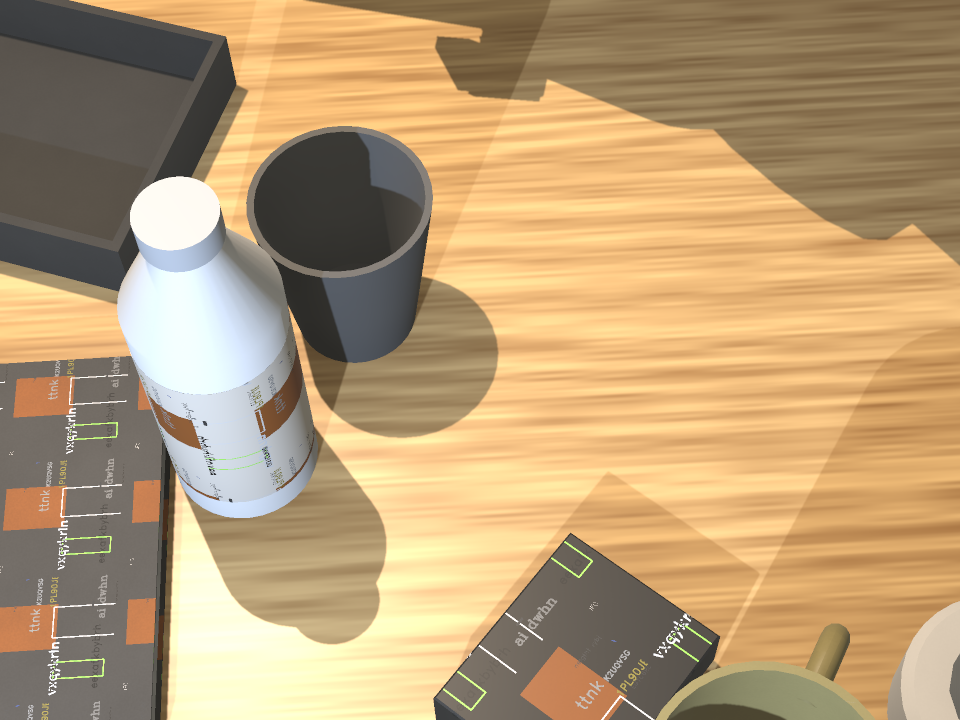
Report the depth value at pixel 441,713. Use mm.
644 mm
How far back from the lens is the cup at 345,226 (mm)?
742 mm
depth check: pixel 480,679 vs pixel 544,325, which is farther
pixel 544,325
Compute the depth of the bottle at 216,353 in camera coordinates. Use mm.
597 mm
Give me the range from the camera to pixel 29,92. Use mm.
815 mm
the camera and pixel 353,265 more than 1200 mm apart? Reply YES or NO.
NO
